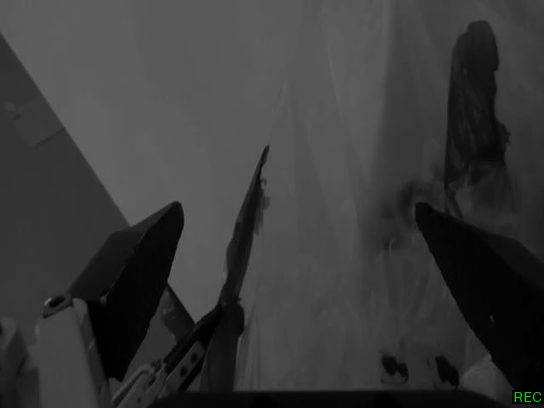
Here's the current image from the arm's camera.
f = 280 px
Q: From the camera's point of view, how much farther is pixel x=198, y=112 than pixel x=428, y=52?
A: About 0.195 m further away.
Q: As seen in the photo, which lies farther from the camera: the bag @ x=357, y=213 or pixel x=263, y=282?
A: I'd go with pixel x=263, y=282.
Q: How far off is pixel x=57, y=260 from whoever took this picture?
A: Its depth is about 1.692 m.
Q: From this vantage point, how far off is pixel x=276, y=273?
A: Somewhere near 0.430 m.
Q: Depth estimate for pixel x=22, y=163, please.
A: 1.699 m from the camera.
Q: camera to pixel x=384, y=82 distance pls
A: Roughly 0.217 m.
